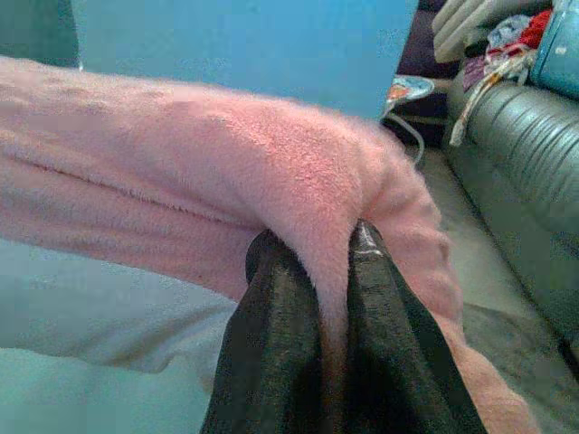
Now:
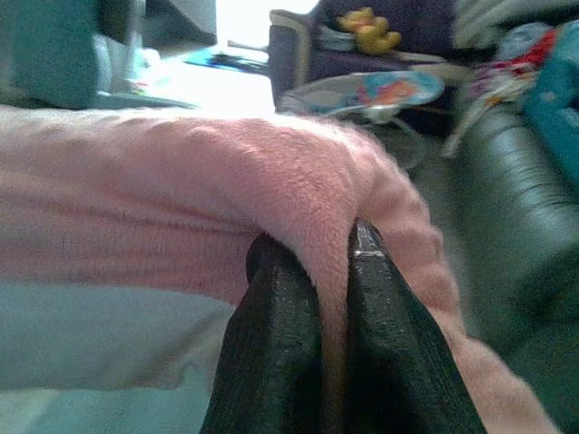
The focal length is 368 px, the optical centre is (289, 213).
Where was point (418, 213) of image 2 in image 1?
moved
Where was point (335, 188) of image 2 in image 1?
moved
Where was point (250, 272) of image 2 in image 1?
on the gripper
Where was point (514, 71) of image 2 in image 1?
[508, 54]
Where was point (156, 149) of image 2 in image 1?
moved
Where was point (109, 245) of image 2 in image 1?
moved
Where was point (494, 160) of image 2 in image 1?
[513, 121]
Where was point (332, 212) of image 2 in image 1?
moved
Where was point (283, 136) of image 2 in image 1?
moved
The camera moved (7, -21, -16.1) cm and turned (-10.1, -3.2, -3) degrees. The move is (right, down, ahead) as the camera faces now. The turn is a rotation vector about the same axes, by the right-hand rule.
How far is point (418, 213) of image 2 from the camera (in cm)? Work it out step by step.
Same point in image 1: it moved, so can't triangulate
Depth by eye ≈ 13.2 cm
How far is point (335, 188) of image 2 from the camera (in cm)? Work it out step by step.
Same point in image 1: it moved, so can't triangulate
Depth by eye ≈ 7.7 cm
